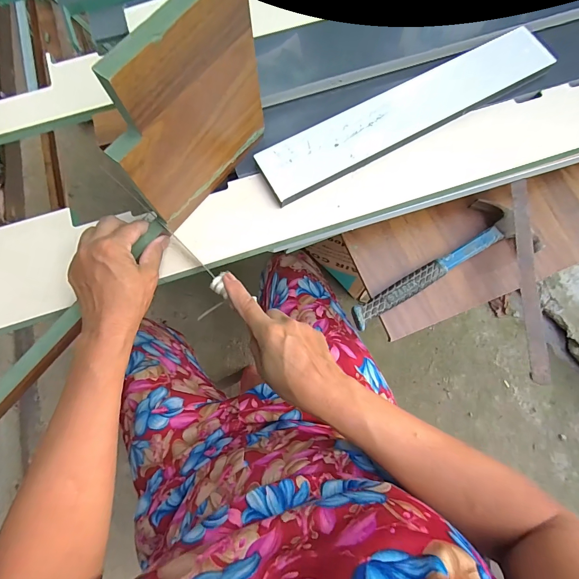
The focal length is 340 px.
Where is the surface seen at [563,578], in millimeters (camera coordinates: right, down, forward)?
(174, 184, 214)

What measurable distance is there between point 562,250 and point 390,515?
17.07 inches

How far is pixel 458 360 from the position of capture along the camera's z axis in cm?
101.0

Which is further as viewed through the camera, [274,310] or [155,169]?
[274,310]

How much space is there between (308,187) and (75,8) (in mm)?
452

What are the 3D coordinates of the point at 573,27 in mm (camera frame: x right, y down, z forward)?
(380, -351, 451)

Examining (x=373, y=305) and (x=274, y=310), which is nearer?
(x=274, y=310)

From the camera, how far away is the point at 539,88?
431 millimetres

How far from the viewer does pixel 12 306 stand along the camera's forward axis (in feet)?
1.21

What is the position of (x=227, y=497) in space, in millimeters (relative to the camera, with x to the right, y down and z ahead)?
(-58, 195, 316)

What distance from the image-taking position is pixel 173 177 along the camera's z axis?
0.33m

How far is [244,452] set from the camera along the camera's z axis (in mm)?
348

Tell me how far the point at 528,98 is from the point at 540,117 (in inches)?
1.20

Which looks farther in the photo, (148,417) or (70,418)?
(148,417)

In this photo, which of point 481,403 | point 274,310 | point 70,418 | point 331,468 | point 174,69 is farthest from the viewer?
point 481,403

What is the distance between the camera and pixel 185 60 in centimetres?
25.9

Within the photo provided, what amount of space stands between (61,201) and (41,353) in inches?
33.26

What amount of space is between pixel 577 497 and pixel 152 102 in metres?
1.32

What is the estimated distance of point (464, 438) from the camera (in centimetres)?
95.3

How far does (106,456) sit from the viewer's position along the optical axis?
0.966ft

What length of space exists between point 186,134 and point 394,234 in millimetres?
305

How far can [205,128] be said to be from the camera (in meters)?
0.33

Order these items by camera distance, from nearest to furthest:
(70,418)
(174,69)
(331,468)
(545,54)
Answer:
(174,69) → (70,418) → (331,468) → (545,54)
